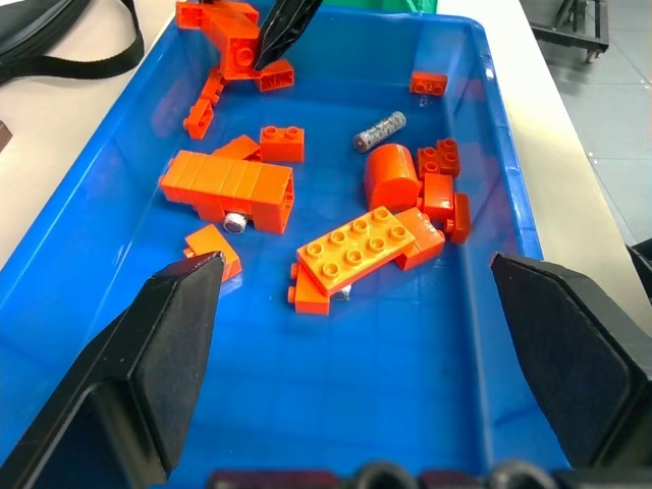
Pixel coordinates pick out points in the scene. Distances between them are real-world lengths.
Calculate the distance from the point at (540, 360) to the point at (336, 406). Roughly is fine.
13 cm
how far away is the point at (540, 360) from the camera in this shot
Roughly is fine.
8 cm
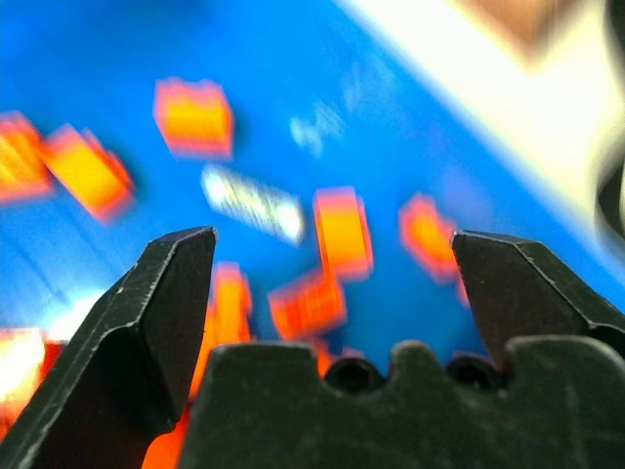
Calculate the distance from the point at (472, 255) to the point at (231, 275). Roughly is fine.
11 cm
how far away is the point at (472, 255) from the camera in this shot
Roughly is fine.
9 cm
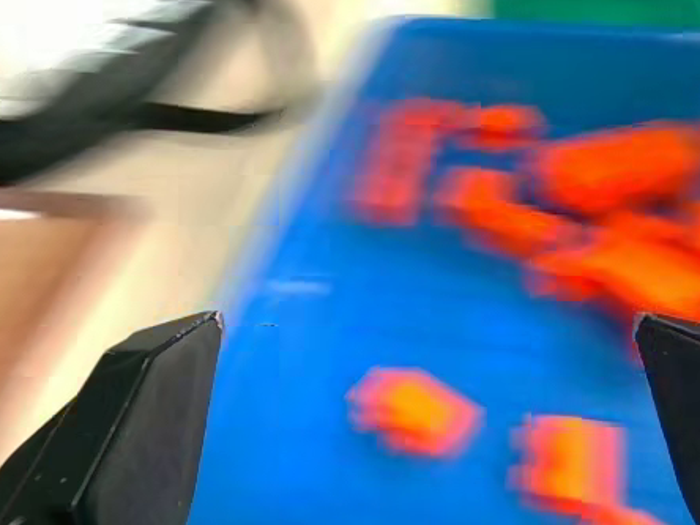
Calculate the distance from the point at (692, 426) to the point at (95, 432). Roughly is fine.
8 cm
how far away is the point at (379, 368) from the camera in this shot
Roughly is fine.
24 cm
